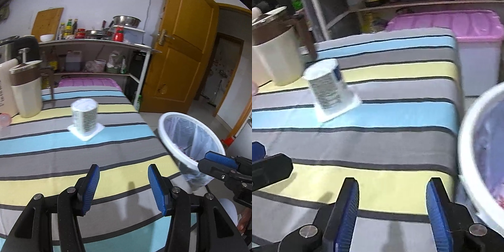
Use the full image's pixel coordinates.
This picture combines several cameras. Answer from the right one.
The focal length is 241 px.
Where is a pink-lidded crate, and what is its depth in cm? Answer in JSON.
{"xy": [470, 27], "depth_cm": 91.4}
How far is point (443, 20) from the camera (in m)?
1.02
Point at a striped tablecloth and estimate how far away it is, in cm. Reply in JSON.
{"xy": [392, 144], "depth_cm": 25.2}
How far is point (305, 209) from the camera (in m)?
0.21
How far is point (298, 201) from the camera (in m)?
0.22
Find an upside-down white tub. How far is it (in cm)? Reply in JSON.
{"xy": [328, 87], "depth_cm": 29.1}
